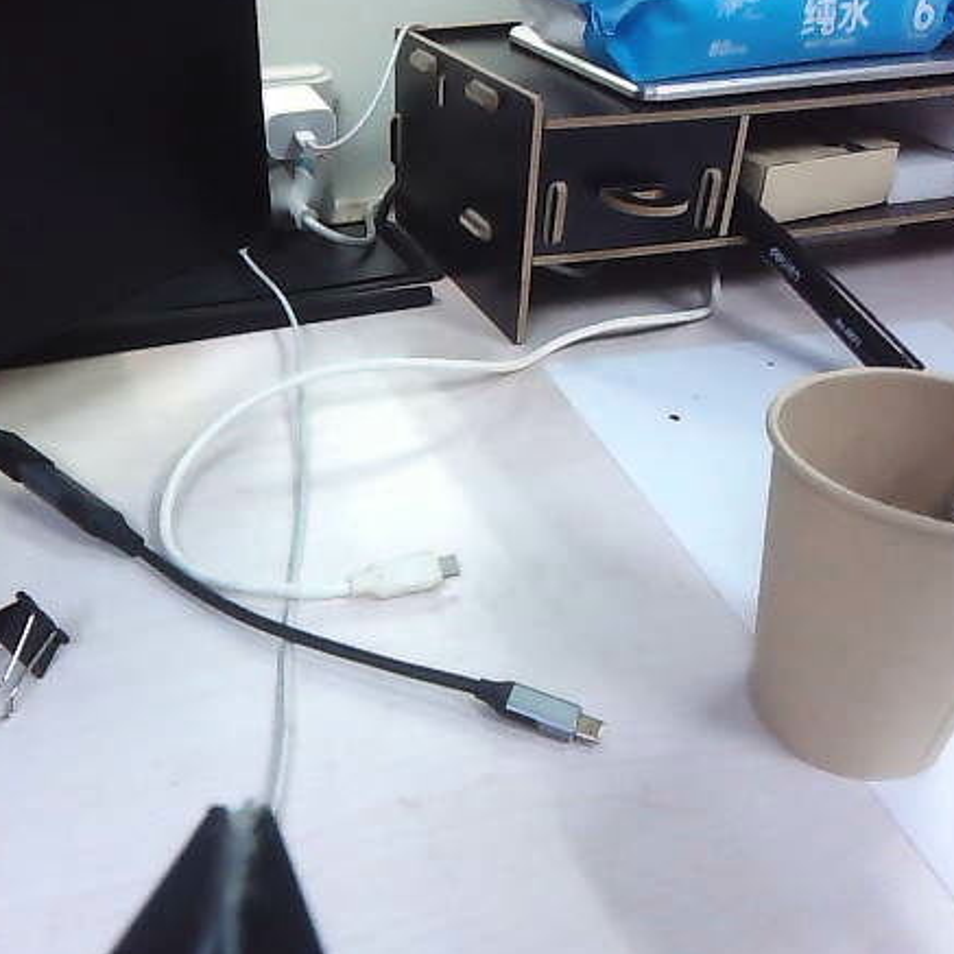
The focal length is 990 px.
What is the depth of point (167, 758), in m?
0.28
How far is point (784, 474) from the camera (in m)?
0.24
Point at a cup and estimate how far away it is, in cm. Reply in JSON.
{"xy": [887, 599], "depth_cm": 23.4}
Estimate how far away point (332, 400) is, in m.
0.46
